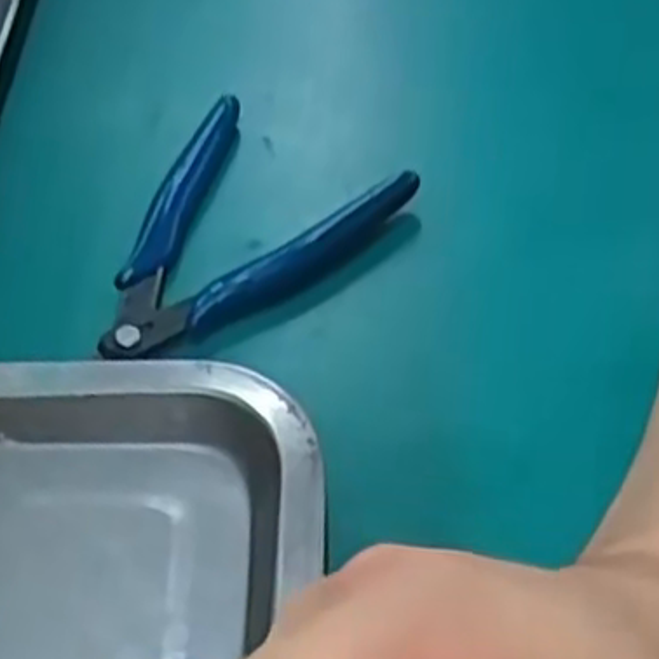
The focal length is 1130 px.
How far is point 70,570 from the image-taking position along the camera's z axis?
0.940ft

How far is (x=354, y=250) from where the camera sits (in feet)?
1.21

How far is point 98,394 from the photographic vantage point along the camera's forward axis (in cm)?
31.2

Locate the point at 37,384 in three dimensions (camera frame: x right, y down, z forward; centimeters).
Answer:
(-8.2, 1.6, 31.4)

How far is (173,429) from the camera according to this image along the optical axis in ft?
1.03

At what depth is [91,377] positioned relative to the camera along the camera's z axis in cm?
31.4

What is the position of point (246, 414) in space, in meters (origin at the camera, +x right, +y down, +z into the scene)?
(-0.023, 0.023, 0.308)

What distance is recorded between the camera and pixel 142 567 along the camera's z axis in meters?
0.29

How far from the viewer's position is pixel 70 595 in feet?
0.93

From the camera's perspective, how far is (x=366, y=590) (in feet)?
0.57

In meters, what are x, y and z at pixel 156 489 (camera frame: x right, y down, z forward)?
(-0.047, 0.044, 0.304)

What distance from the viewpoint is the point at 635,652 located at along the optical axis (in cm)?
17.7
